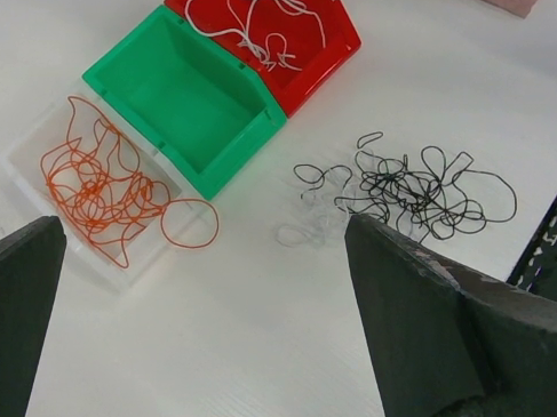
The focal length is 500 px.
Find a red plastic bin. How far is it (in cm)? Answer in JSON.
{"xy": [321, 53], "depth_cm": 51.8}
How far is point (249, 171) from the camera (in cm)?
52.9
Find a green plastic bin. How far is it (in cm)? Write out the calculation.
Location: (183, 90)
Endpoints: (128, 36), (250, 156)
Size in pixels = sqrt((250 - 128)**2 + (156 - 36)**2) = 171 px
True size ~ 18.2 cm
Distance = focal length * true size / size in pixels = 500 * 18.2 / 171 = 53.2 cm
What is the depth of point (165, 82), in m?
0.586
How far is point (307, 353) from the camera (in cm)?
45.5
